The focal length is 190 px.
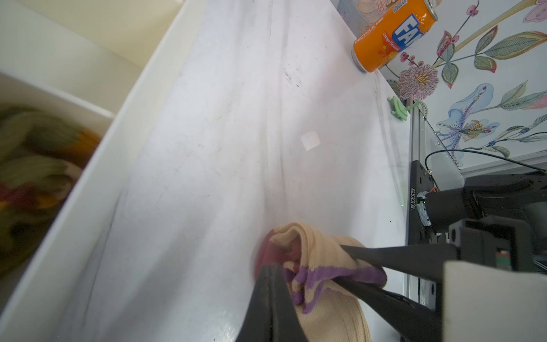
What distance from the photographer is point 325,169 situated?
0.23 metres

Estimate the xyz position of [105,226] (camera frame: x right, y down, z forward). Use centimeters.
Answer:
(-9.5, 3.2, 11.0)

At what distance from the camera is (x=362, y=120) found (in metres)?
0.32

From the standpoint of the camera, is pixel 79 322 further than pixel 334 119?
No

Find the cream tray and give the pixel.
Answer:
(103, 177)

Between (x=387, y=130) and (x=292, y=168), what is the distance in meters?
0.26

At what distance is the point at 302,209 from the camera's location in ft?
0.64

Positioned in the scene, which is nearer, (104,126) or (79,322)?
(104,126)

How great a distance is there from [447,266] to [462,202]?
1.013 feet

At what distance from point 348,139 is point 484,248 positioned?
192 millimetres

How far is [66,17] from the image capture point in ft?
0.38

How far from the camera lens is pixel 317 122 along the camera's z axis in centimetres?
24.8

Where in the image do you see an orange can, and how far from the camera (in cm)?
(391, 36), 30.8 cm

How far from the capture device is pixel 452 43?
40.7 cm

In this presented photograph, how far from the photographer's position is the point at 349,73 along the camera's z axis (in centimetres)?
34.0

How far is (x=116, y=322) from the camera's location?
10.2cm

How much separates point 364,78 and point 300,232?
347mm

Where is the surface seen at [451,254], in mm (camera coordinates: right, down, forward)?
(104, 48, 110)

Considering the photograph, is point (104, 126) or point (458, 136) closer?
point (104, 126)
